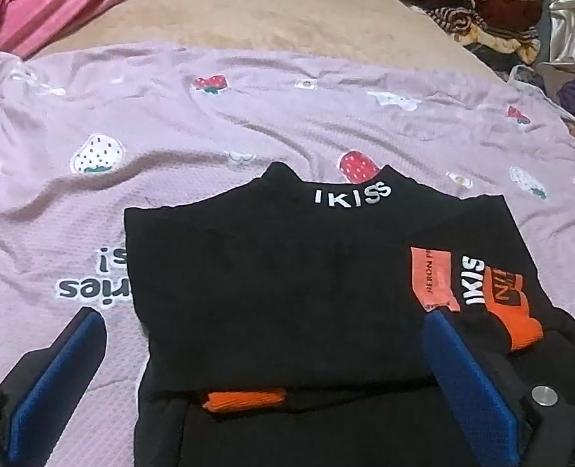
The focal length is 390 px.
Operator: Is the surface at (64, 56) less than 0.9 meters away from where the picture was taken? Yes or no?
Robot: yes
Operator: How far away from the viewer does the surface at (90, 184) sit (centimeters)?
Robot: The camera is 33.3 centimeters from the surface at (90, 184).
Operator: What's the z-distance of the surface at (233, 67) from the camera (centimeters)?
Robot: About 59.5 centimeters from the camera.
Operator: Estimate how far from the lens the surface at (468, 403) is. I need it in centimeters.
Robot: About 8.1 centimeters.
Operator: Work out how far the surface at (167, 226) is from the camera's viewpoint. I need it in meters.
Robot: Looks like 0.313 meters.
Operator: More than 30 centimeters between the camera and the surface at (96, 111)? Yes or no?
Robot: yes
